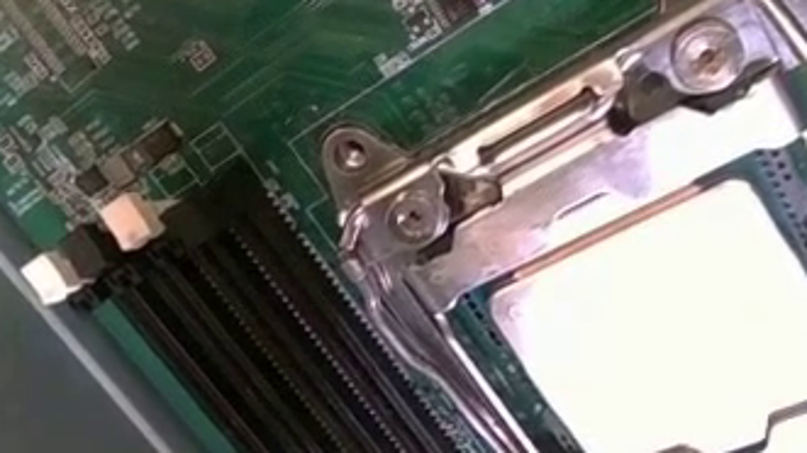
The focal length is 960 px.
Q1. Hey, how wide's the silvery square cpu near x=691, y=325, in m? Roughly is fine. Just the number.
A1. 0.04

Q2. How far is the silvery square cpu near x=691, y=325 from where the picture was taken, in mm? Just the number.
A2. 141

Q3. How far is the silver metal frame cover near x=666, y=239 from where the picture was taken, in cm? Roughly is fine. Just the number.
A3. 14

